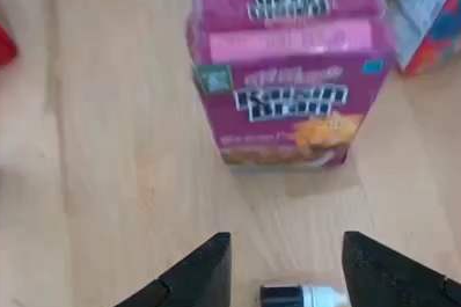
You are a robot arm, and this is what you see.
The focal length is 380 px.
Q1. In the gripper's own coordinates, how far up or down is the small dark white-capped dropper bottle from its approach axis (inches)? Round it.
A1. 3 inches down

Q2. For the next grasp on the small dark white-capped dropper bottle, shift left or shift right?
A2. right

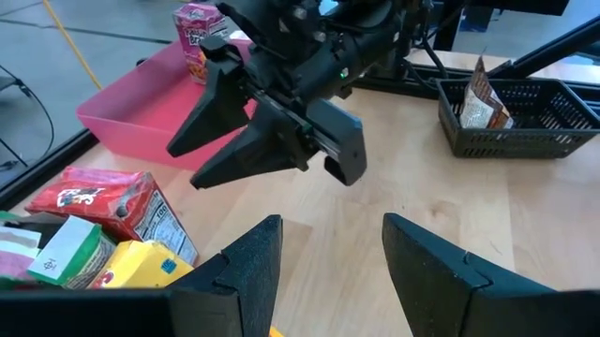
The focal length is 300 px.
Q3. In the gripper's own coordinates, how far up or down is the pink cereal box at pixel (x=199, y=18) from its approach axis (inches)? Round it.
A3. 5 inches up

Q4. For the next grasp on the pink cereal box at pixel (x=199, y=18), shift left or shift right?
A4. left

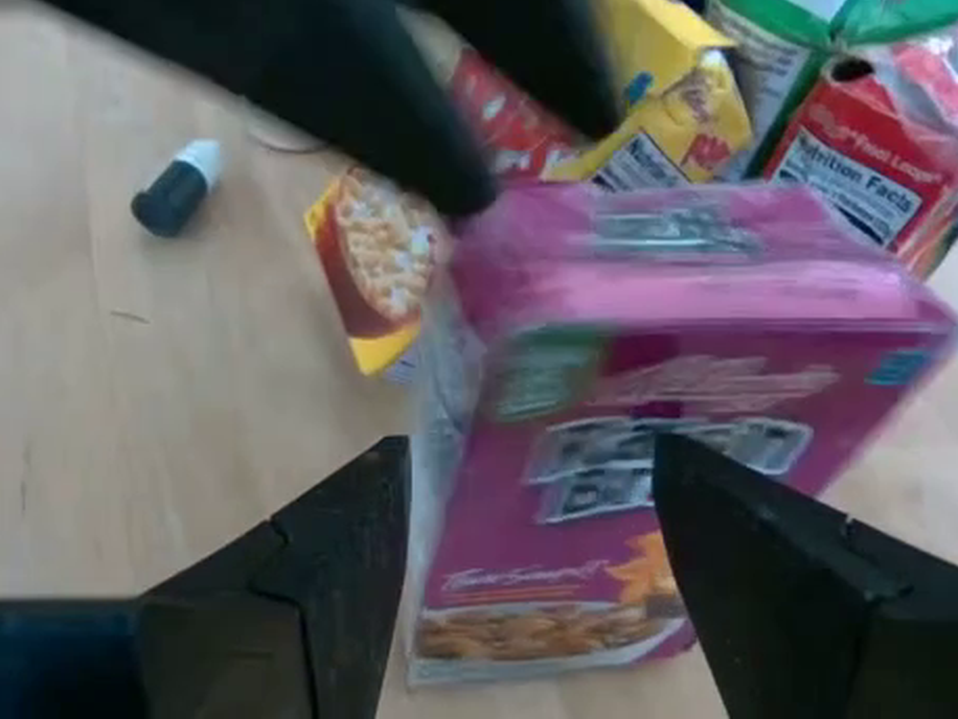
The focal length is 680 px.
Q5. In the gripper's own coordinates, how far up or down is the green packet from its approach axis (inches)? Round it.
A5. 3 inches up

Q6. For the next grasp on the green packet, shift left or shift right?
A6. right

